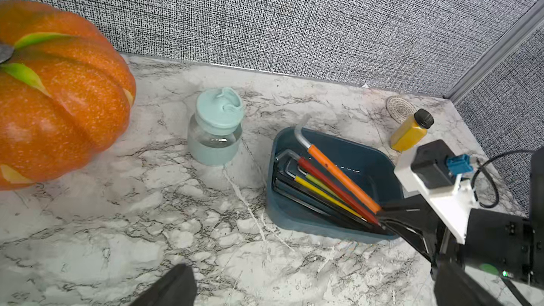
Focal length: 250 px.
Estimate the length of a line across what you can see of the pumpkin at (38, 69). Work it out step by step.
Real size ≈ 20.1 cm
Opposite edges: (38, 2), (38, 182)
Size in pixels = 182 - 2 = 180 px
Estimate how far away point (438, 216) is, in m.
0.259
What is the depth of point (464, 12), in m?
0.647
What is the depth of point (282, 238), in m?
0.390
